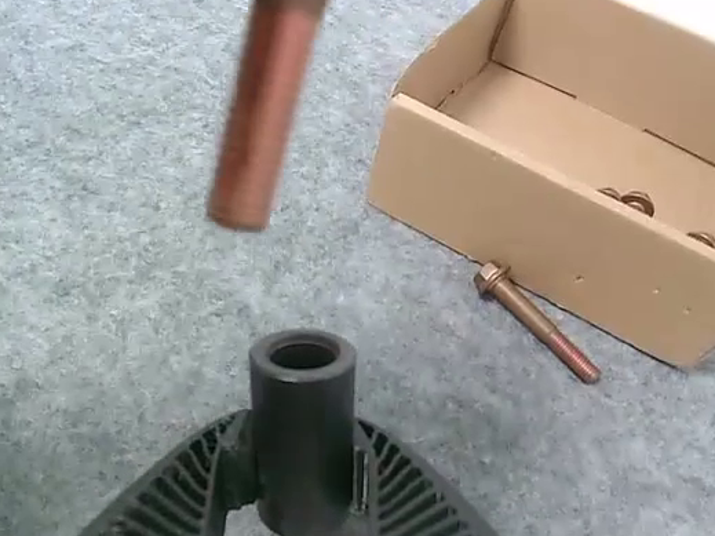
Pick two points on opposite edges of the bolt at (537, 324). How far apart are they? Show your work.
Physical span ~ 7.6 cm
Edge pixels: (481, 268), (596, 382)
Span in the image = sqrt((596 - 481)**2 + (382 - 268)**2) = 162 px
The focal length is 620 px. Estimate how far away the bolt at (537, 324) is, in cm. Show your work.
Distance = focal length * physical span / span in the image = 620 * 7.6 / 162 = 29.1 cm
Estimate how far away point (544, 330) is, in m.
0.30
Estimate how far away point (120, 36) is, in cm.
38.7
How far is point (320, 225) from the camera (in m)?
0.33
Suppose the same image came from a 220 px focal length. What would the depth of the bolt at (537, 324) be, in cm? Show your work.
Distance = focal length * physical span / span in the image = 220 * 7.6 / 162 = 10.3 cm
